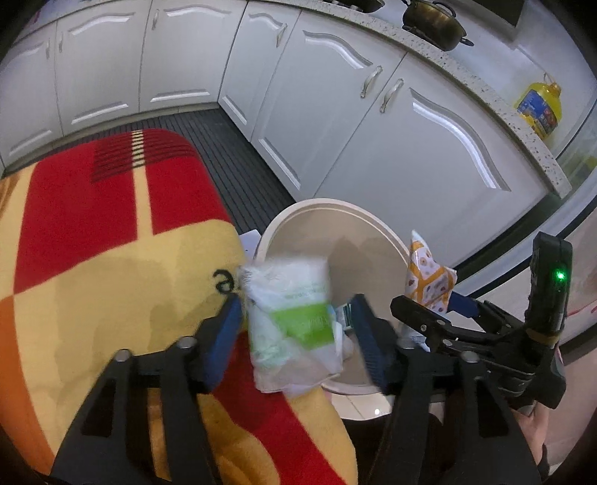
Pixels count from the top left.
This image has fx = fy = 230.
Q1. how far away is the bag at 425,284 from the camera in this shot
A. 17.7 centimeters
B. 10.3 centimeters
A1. A.

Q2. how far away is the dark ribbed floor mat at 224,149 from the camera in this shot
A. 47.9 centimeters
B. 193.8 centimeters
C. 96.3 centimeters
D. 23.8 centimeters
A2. C.

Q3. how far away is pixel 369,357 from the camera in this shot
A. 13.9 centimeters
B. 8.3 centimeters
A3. B.

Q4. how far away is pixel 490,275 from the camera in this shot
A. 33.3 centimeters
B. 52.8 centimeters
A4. A.

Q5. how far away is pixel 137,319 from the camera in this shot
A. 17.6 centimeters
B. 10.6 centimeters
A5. B.

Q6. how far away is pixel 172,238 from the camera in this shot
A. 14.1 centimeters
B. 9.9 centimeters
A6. A.

